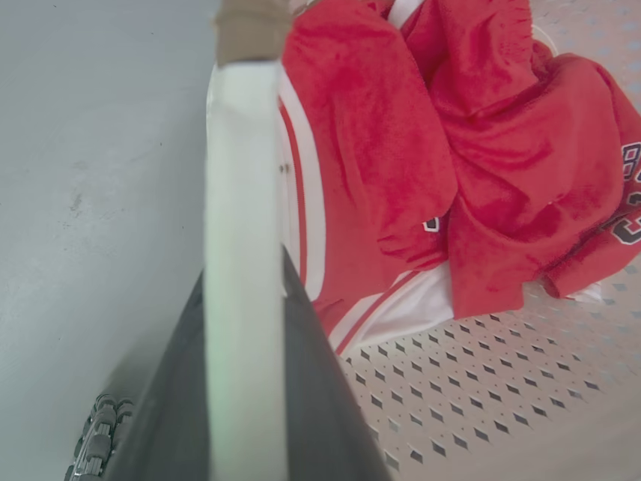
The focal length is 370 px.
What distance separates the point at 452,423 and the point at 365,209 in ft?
0.393

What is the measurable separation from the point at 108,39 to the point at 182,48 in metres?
0.040

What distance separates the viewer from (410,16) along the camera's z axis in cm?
18.7

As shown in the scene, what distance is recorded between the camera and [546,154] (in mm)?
203

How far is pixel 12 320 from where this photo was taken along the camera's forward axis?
0.189 metres

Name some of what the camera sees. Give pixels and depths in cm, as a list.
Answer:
- clothes [456, 155]: 20.8 cm

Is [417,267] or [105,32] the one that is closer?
[105,32]

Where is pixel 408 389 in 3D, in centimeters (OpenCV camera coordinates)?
(4.9, 8.5, 22.2)

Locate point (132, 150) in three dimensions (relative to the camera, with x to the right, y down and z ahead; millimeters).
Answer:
(-108, -52, 196)

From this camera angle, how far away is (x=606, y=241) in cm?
24.0

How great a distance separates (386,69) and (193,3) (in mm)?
114

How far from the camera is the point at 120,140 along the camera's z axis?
0.630 ft

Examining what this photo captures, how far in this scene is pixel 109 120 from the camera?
7.39 inches

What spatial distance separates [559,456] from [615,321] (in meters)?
0.122

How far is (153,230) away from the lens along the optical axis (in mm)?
210

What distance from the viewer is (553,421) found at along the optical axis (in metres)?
0.206
